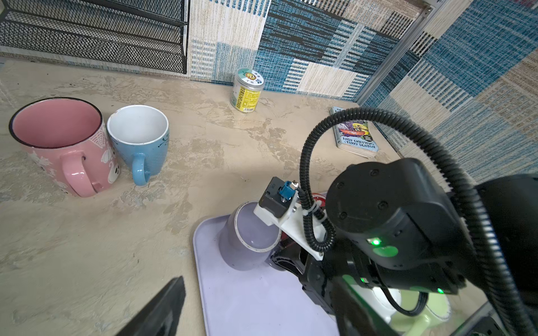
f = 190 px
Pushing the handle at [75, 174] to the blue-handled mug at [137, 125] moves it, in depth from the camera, farther
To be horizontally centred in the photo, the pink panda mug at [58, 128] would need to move right.
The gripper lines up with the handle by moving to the left.
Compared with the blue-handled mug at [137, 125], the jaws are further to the right in the image.
